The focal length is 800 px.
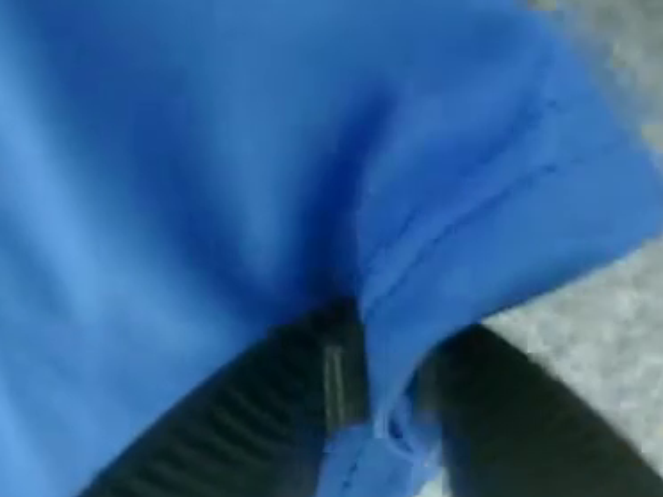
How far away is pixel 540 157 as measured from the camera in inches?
3.89

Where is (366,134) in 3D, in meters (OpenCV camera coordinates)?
(0.004, -0.014, 0.101)

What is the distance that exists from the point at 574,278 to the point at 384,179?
1.14 inches

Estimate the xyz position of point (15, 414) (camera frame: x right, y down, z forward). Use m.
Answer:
(-0.048, 0.025, 0.132)

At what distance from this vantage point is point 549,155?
3.88 inches

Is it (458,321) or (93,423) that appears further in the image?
(93,423)

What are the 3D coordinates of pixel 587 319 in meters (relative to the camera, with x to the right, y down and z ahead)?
(0.039, 0.011, 0.122)

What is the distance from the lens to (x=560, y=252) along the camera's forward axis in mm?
103

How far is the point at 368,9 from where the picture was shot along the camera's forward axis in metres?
0.092

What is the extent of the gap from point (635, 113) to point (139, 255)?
0.227 feet

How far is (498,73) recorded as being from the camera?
0.311 ft

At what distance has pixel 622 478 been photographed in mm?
89

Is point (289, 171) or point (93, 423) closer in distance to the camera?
point (289, 171)

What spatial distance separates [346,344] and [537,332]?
0.031 m

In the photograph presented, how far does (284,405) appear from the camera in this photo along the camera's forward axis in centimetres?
10.7

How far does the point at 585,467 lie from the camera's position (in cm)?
9.2

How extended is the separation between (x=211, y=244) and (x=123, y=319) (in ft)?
0.061

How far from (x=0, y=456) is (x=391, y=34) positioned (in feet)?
0.306

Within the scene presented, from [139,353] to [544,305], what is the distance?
6.1cm

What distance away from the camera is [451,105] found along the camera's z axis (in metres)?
0.097

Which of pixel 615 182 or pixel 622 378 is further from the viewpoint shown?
pixel 622 378
